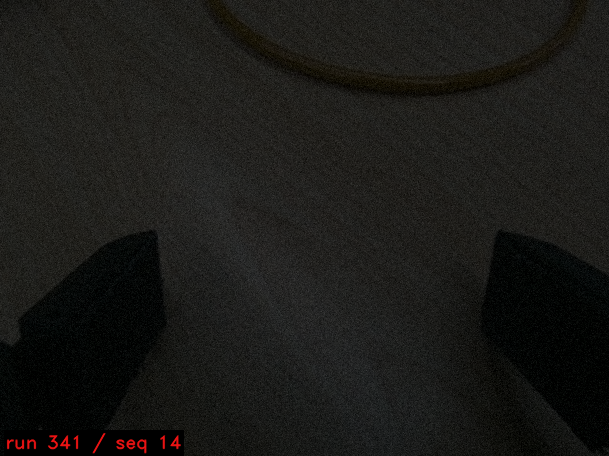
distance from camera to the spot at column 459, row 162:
12.9 centimetres.
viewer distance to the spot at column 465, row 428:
9.3 centimetres.
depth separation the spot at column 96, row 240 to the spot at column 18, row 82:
2.8 centimetres.
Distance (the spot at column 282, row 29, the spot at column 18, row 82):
9.6 centimetres.
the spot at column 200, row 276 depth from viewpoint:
10.8 centimetres.
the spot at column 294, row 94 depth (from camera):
14.0 centimetres.
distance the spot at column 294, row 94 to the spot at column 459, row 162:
5.8 centimetres.
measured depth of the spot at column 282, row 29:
15.6 centimetres.
